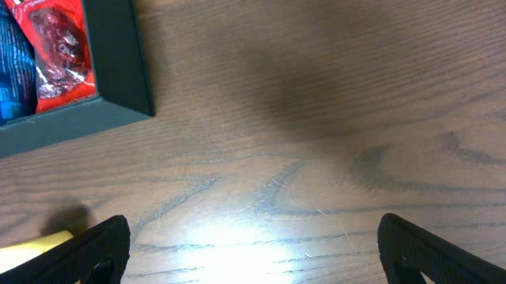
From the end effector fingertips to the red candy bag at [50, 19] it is 26.5 cm.
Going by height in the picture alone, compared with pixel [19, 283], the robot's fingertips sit higher.
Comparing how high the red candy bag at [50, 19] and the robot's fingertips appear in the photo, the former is higher.
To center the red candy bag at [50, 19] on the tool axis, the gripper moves 18.1 cm to the left and 7.6 cm up.
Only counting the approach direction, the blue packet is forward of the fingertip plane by 16.6 cm.
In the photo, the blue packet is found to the left of the gripper.
